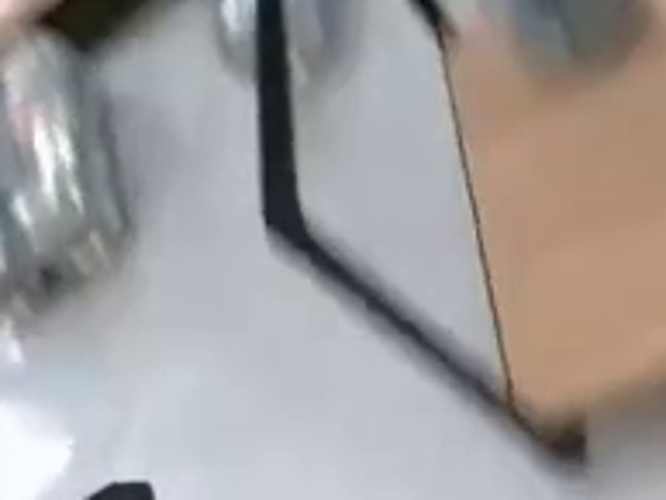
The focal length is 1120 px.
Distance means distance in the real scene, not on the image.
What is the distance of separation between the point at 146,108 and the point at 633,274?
1.260ft

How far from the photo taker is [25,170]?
63.1 centimetres

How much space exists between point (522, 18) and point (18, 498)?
0.35 metres

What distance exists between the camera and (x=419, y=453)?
44.8 centimetres

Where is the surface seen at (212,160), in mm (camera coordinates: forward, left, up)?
(625, 66, 48)

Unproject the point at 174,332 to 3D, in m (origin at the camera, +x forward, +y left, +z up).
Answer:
(0.570, 0.080, -0.043)

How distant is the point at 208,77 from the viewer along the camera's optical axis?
0.67 m

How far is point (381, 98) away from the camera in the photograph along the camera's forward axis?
56.8 cm

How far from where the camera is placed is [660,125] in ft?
1.33

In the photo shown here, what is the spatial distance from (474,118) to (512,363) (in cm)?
11.5

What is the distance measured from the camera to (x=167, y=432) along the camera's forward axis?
53.7 cm

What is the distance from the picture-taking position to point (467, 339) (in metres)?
0.46

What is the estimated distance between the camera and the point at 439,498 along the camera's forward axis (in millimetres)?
431

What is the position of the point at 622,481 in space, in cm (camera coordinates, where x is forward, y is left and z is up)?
(39.1, -10.4, -8.3)

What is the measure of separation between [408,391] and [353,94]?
18.1cm

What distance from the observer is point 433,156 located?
1.729 ft

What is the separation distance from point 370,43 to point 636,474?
0.953 feet
